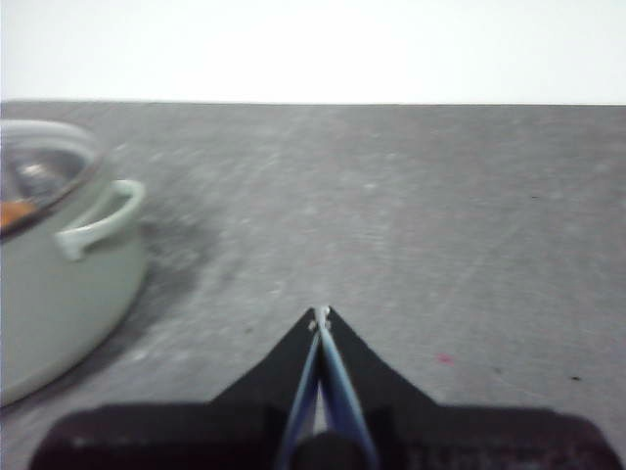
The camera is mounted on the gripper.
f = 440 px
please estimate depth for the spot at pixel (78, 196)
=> About 31.0 cm
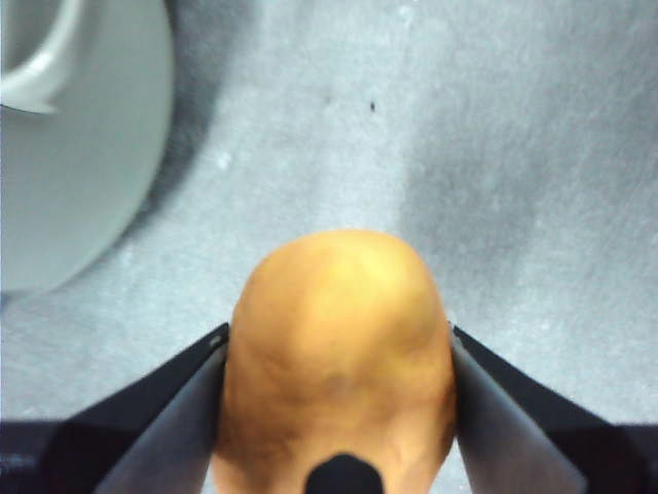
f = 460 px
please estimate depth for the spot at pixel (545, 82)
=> About 22.2 cm
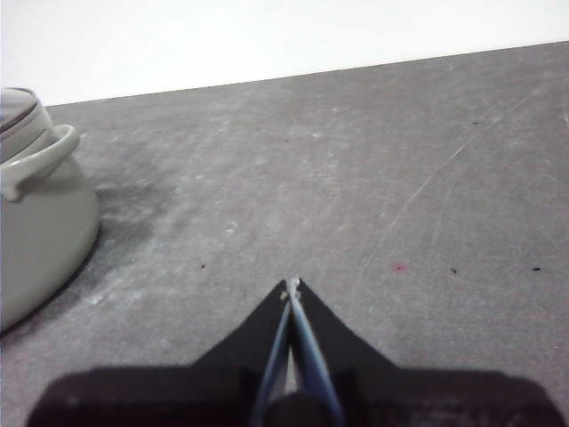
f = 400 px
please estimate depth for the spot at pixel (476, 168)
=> About 38.3 cm
